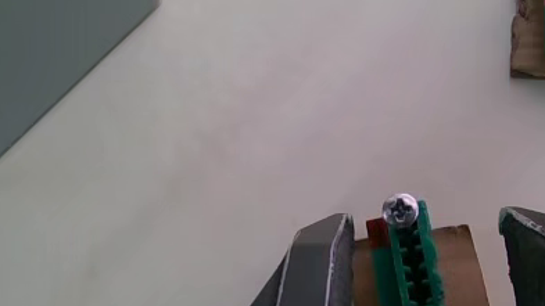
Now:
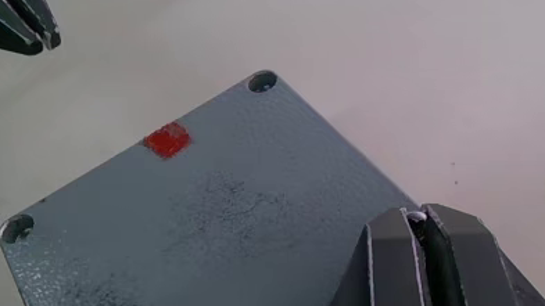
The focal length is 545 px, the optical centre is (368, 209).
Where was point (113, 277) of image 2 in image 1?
out of view
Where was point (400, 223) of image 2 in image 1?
on the gripper
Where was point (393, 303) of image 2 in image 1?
on the gripper
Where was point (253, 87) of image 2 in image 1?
out of view
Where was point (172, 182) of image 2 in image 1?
out of view
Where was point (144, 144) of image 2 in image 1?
out of view
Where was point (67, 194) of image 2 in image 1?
out of view
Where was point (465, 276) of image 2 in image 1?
on the gripper
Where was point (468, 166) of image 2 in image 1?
out of view
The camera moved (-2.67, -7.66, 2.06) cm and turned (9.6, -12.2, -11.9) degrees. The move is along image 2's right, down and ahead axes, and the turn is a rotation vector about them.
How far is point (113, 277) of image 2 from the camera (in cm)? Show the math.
In image 1: out of view, so can't triangulate
Depth by eye ≈ 11.2 cm
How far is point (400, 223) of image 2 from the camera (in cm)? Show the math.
In image 1: it moves with the camera, so can't triangulate
Depth by eye ≈ 8.5 cm
